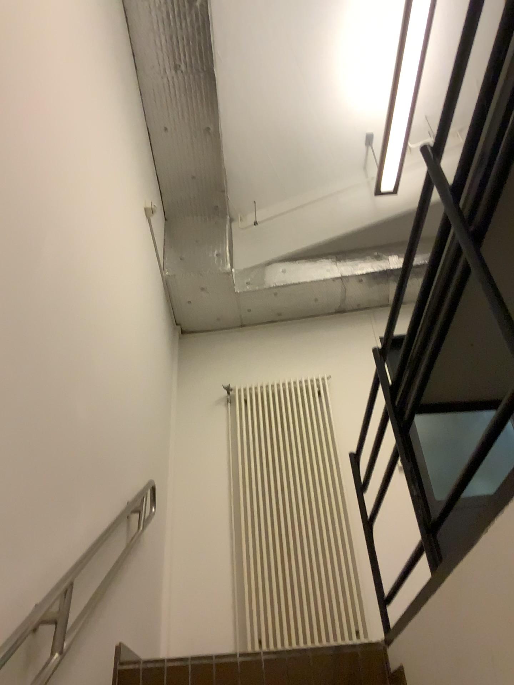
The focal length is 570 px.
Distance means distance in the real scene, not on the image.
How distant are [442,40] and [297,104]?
3.77ft

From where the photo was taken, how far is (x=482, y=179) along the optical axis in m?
1.40

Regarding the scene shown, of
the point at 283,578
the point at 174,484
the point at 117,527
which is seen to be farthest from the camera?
the point at 174,484

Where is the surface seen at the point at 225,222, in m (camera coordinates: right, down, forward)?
(-0.27, -0.98, 4.90)

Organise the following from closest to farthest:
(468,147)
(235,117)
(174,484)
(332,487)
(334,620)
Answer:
(468,147) → (334,620) → (332,487) → (174,484) → (235,117)

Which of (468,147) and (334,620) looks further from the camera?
(334,620)

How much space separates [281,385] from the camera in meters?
4.61

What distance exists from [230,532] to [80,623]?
6.65ft

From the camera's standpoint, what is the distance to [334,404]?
442 cm

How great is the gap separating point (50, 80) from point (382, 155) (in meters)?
2.65

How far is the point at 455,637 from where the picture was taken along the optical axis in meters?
1.50

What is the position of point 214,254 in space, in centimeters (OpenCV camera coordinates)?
(-34, -67, 468)

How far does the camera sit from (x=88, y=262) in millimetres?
2412

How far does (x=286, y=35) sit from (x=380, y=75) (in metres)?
0.82

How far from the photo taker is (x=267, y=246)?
493cm

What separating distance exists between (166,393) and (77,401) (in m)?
2.59

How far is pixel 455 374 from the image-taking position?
86.7 inches

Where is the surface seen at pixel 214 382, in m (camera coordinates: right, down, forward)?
(-0.35, 0.40, 4.77)

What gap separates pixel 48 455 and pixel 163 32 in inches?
119

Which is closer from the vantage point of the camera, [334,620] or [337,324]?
[334,620]

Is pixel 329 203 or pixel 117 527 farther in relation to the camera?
pixel 329 203

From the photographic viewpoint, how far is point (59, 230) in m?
2.05

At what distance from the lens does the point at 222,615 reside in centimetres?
359
